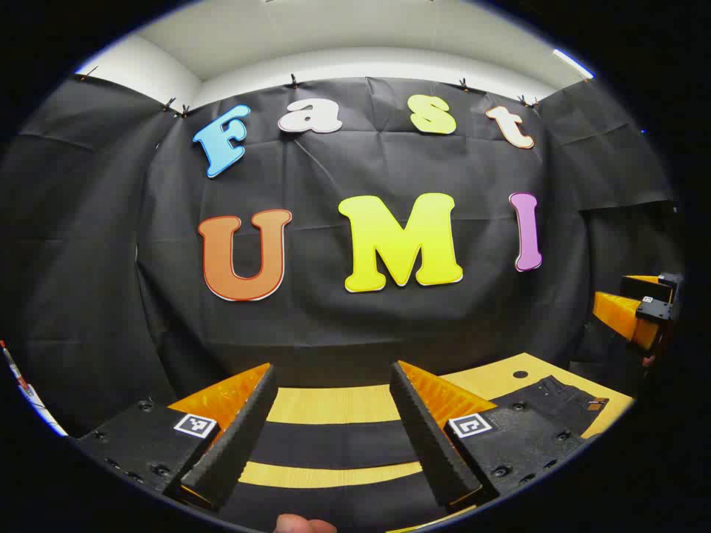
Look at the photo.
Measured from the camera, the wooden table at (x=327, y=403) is 49.8 cm away.
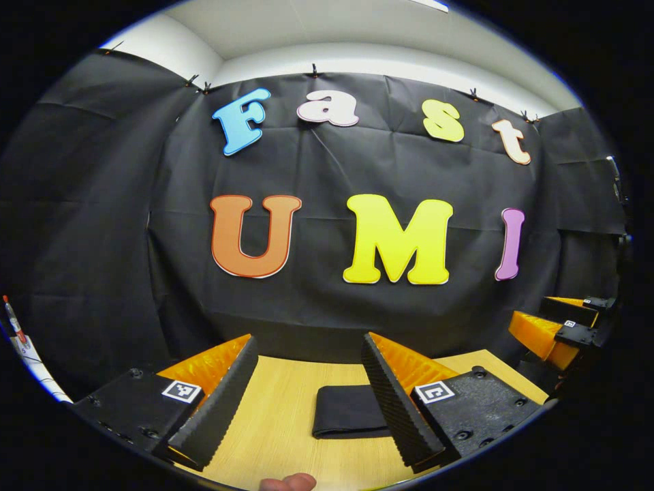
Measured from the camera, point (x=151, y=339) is 54.8 cm away.
